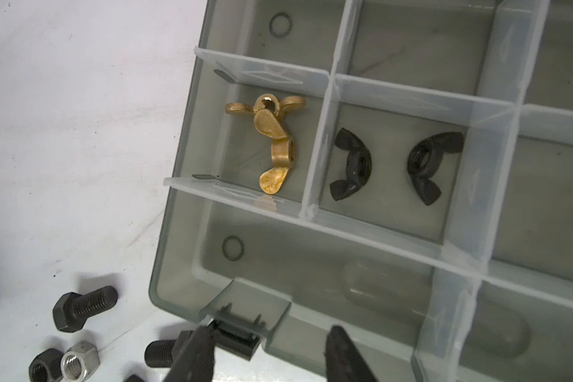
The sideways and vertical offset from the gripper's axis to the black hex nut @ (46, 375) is 176 mm to the left and 156 mm down.
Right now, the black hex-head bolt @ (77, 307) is 196 mm from the gripper tips.
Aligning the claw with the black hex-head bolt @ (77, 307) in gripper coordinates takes 140 mm to the left and 96 mm down.
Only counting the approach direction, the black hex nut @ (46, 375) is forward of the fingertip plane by 89 mm.
